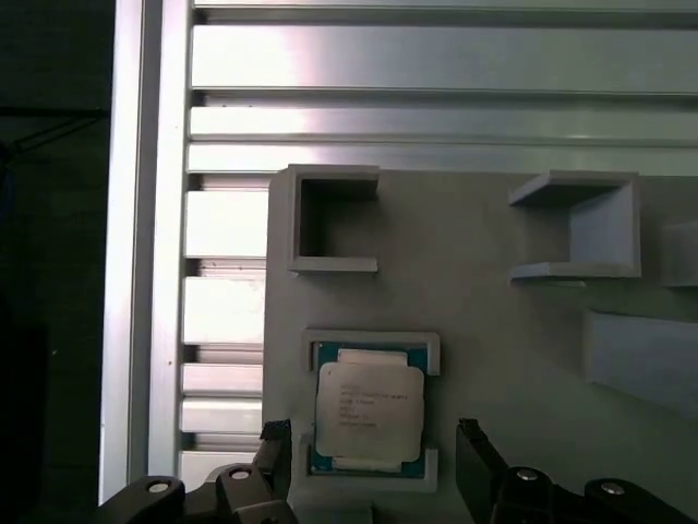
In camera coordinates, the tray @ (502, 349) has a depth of 19 cm.
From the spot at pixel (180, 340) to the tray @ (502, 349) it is 15 cm.
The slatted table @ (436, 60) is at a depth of 20 cm.
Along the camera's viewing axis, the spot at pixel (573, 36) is 20 cm out.
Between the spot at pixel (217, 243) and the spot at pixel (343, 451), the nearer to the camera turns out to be the spot at pixel (343, 451).
